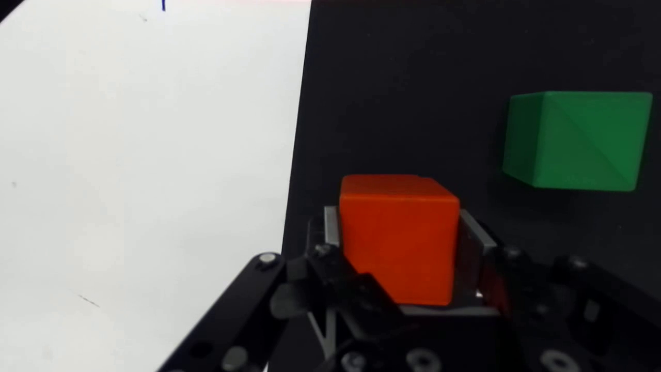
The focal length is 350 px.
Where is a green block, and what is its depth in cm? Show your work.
Location: (588, 142)
Opposite edges: (575, 190), (579, 91)
Apparent span = √((579 - 575)² + (190 - 91)²) = 99 px
Real span ≈ 5.0 cm
Distance = focal length · real span / apparent span = 350 · 5.0 / 99 = 17.7 cm
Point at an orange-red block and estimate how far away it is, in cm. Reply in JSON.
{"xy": [397, 243], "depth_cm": 16.0}
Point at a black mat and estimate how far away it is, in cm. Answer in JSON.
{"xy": [397, 77], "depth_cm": 23.4}
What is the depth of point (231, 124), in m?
0.257
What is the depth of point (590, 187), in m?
0.184
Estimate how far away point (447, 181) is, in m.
0.243
